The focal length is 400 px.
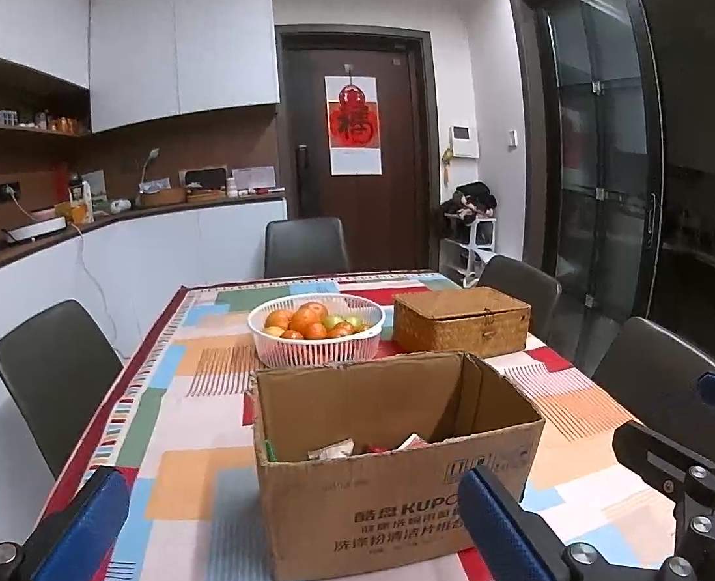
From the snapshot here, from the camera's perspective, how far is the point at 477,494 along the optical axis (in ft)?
0.32

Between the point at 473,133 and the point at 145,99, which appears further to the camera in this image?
the point at 473,133

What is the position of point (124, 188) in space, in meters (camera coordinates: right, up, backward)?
(-1.324, 0.654, -2.022)

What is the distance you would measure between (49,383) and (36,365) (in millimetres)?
52

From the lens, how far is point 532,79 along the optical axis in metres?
1.75

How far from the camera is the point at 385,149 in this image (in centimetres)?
251.2

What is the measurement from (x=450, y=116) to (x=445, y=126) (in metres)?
0.08

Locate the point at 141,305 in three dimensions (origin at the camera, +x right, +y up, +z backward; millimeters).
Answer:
(-1165, -51, -1957)

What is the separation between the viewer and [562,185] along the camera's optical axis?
1.83 m

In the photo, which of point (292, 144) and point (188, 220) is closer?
point (188, 220)

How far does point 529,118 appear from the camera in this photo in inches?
71.33

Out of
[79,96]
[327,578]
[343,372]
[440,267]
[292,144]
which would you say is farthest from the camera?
[440,267]

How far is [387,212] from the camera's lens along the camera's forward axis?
2.63 metres

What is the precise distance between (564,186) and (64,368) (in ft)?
7.12

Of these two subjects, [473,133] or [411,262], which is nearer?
[473,133]

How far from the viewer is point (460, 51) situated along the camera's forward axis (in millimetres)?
2263

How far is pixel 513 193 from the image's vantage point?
6.934ft

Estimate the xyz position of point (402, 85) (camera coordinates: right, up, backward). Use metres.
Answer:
(0.338, 1.367, -2.418)

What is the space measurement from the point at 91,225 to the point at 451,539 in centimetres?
180.9

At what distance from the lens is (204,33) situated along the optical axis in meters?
1.66

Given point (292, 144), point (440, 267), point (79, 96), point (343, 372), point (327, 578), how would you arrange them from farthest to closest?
point (440, 267) > point (292, 144) > point (79, 96) > point (343, 372) > point (327, 578)

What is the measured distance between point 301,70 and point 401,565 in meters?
2.59

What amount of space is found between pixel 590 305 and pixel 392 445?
5.486 feet
